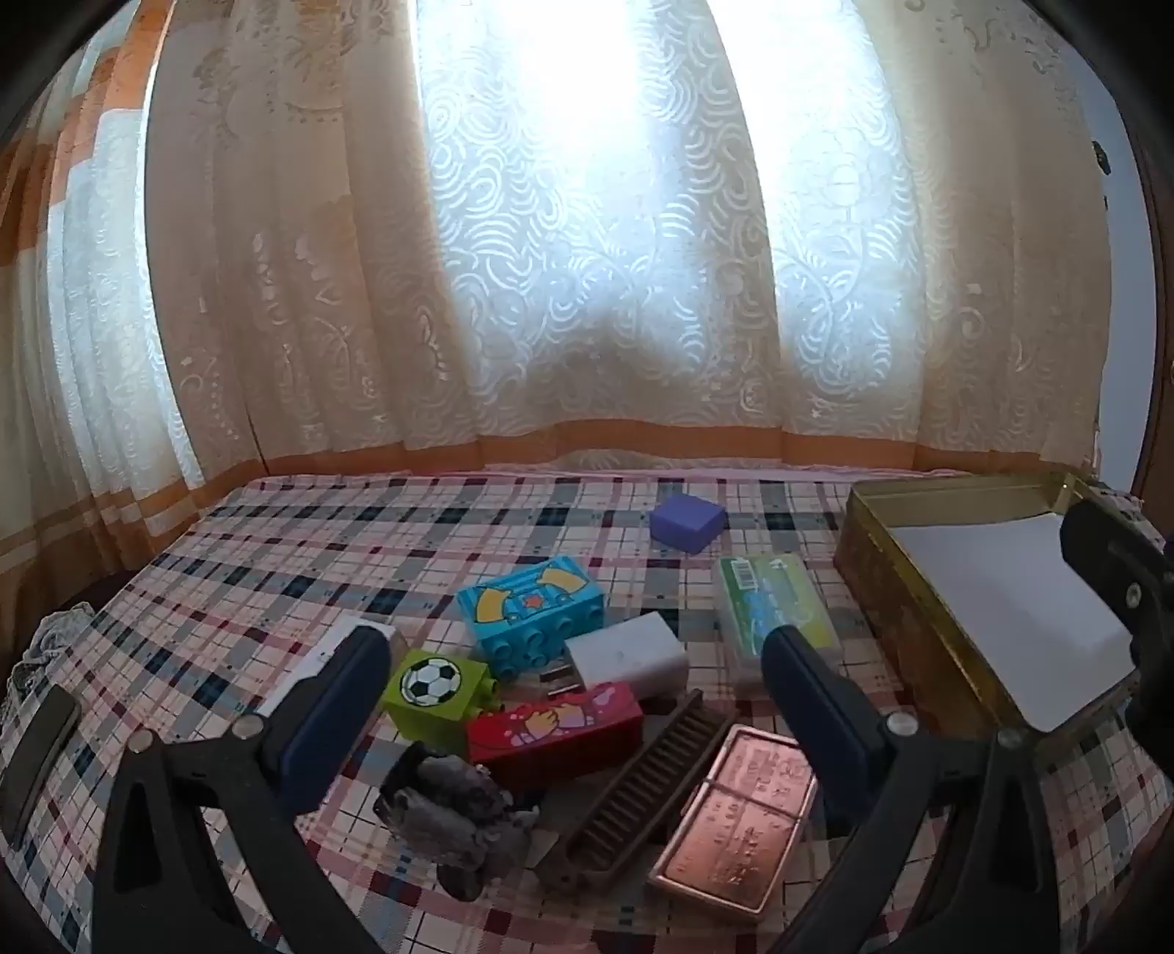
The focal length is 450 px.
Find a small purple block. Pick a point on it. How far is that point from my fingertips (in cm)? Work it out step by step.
Where the fingertips would meet: at (573, 619), depth ≈ 13.1 cm
Small purple block: at (687, 521), depth ≈ 28.0 cm
Forward = object depth − fingertip depth = 28.0 − 13.1 = 14.9 cm
Right of the fingertips ≈ 7.2 cm
Down from the fingertips ≈ -2.2 cm
Distance = √(forward² + right² + down²) = √(14.9² + 7.2² + (-2.2)²) = 16.7 cm
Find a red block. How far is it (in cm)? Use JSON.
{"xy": [569, 737], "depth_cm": 14.1}
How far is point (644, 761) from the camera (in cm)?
14.5
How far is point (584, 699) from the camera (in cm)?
15.5
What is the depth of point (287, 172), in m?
0.277
